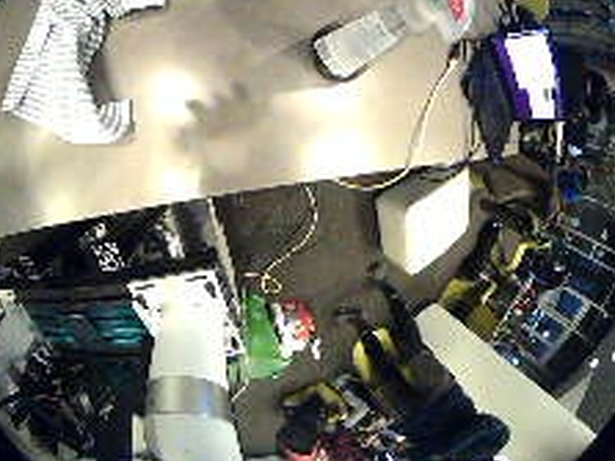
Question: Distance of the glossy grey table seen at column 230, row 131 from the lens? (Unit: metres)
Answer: roughly 0.259m

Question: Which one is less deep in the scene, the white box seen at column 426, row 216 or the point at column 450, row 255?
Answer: the white box seen at column 426, row 216

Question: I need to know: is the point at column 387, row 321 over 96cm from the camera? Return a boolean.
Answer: true

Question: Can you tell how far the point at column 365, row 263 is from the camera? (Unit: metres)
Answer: roughly 1.513m

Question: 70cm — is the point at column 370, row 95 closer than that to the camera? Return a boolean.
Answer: true

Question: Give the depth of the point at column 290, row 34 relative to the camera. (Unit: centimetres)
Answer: roughly 22.4cm

